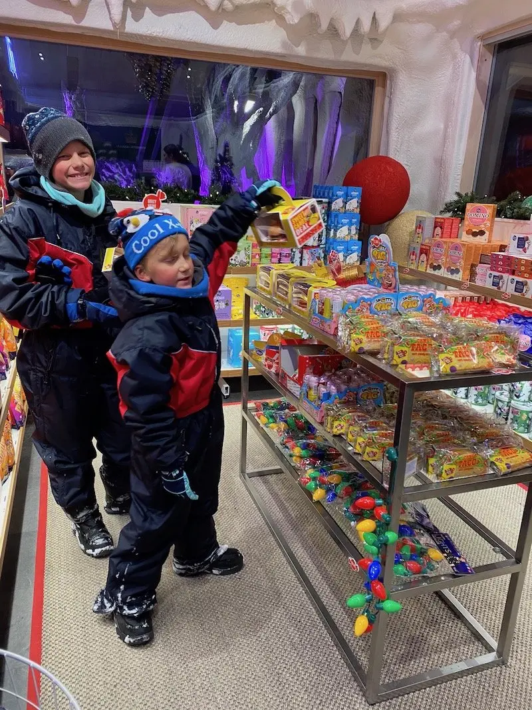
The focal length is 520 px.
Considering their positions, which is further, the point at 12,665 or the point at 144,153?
the point at 144,153

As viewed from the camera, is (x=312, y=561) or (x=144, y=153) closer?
(x=312, y=561)

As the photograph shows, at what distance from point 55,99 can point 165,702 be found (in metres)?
3.73

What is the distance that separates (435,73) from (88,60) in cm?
256

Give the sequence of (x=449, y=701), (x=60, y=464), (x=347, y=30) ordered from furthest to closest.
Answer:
(x=347, y=30) → (x=60, y=464) → (x=449, y=701)

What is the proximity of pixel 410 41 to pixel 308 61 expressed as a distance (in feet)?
2.51

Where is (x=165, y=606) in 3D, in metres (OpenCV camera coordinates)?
(-0.39, 0.98, 2.01)

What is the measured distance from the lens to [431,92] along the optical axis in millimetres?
4000

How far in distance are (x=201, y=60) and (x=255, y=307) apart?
1.84 metres

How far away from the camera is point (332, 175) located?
446cm

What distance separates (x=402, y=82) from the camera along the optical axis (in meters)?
3.99

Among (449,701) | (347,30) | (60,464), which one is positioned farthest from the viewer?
(347,30)

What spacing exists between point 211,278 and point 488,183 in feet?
9.84

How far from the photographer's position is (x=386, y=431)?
1.73 meters

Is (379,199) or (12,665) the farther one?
(379,199)

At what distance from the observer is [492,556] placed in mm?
2375

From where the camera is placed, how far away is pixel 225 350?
407cm

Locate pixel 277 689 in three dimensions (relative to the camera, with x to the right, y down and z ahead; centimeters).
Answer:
(4, 109, 169)

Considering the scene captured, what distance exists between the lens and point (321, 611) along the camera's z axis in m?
1.99

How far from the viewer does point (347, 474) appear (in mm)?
2109

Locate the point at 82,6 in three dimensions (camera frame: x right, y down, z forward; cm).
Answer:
(-113, -214, 320)

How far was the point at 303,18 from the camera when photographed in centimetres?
351

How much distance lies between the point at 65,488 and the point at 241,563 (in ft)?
2.64
